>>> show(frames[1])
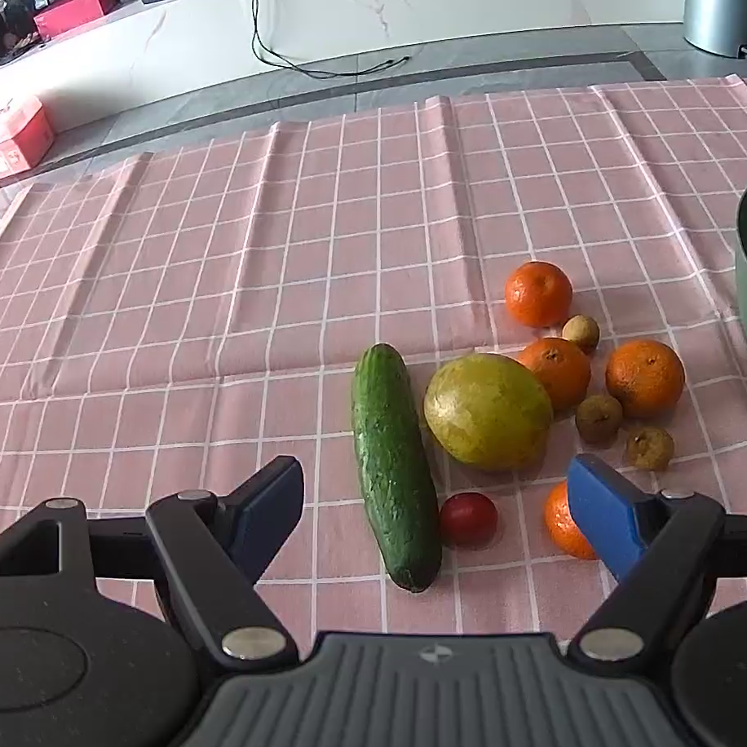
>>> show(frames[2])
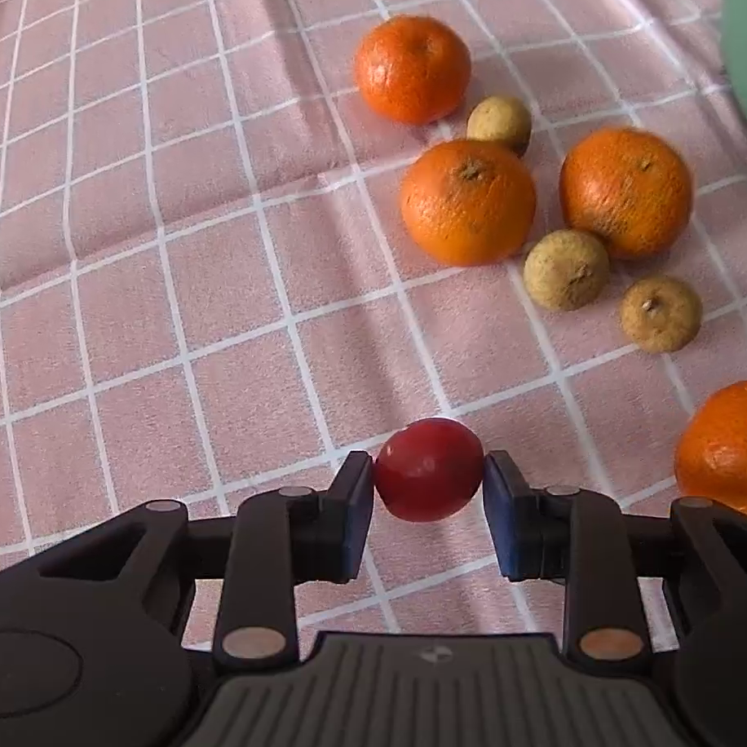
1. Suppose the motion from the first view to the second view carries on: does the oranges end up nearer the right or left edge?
Left
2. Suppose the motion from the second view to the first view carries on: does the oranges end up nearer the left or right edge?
Right
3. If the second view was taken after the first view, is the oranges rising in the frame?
Yes
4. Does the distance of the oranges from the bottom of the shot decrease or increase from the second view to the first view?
Decrease
